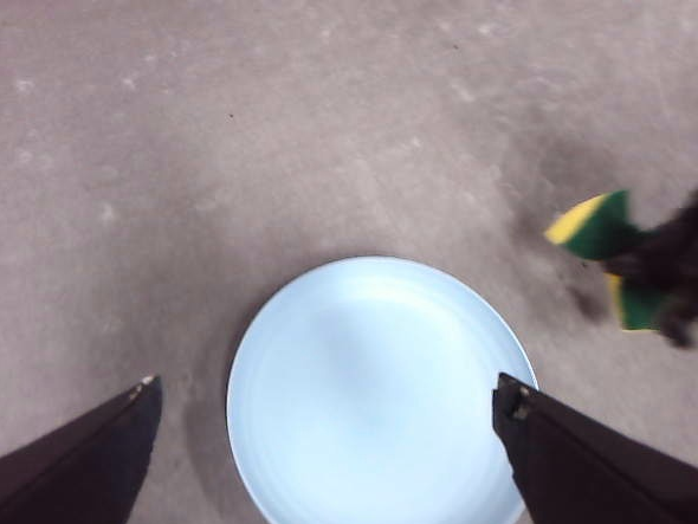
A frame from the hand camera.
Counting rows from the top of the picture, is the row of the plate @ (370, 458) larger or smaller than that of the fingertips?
larger

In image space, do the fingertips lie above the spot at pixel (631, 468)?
yes

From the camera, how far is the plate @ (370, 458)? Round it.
0.34 m

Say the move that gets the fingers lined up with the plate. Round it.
right: 0.03 m, down: 0.15 m

